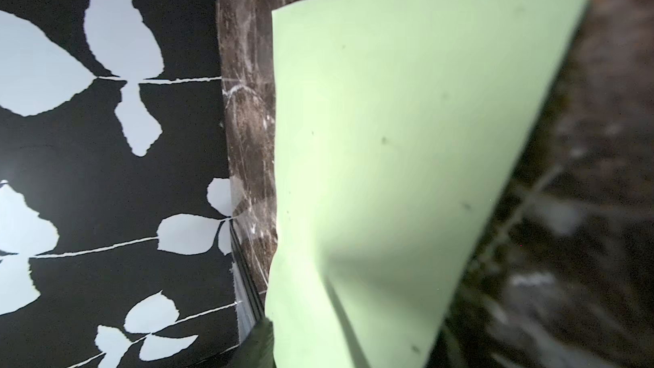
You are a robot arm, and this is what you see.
- gripper line-up move for the green sheet near x=416, y=62: 22 mm to the right, 80 mm up
- the green sheet near x=416, y=62 forward offset from fingertips along the gripper's axis: 9 mm
